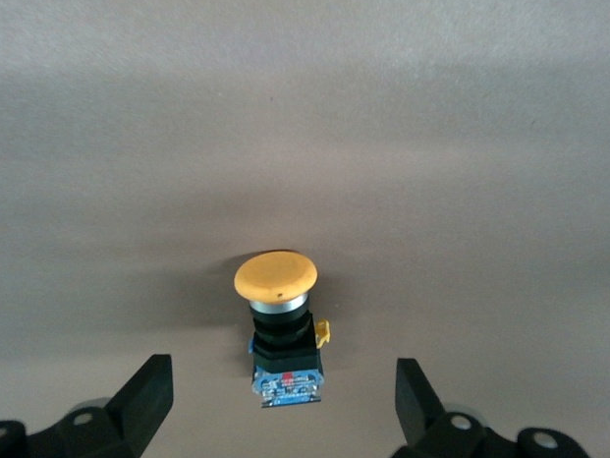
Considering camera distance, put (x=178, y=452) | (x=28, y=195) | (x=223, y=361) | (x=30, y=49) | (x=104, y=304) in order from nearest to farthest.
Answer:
1. (x=30, y=49)
2. (x=28, y=195)
3. (x=104, y=304)
4. (x=223, y=361)
5. (x=178, y=452)

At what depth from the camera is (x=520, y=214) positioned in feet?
0.65

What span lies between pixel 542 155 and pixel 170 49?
0.587 feet

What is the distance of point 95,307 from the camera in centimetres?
20.1

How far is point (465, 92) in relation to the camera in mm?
172

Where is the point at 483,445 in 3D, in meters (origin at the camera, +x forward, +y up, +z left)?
(0.096, -0.056, -0.046)

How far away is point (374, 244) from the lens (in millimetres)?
199

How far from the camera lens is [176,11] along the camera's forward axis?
15.3cm

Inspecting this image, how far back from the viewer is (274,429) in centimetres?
24.4

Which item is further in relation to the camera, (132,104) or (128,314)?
(128,314)

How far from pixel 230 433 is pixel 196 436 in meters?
0.02

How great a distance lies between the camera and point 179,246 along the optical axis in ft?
0.63

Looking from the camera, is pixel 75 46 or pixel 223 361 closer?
pixel 75 46

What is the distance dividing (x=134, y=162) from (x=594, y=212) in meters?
0.23

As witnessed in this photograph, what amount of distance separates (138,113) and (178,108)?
0.056ft

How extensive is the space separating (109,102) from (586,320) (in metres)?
0.28

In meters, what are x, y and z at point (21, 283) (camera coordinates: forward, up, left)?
(0.193, -0.028, 0.145)

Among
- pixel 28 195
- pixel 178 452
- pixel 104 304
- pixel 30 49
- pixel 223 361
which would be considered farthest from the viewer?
pixel 178 452

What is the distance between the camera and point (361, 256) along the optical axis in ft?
0.66

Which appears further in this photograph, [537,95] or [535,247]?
[535,247]

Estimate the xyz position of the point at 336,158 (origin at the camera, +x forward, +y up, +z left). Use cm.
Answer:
(18.0, 3.3, -1.5)

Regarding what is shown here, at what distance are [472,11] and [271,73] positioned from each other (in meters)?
0.09

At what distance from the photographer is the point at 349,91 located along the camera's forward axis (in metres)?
0.17
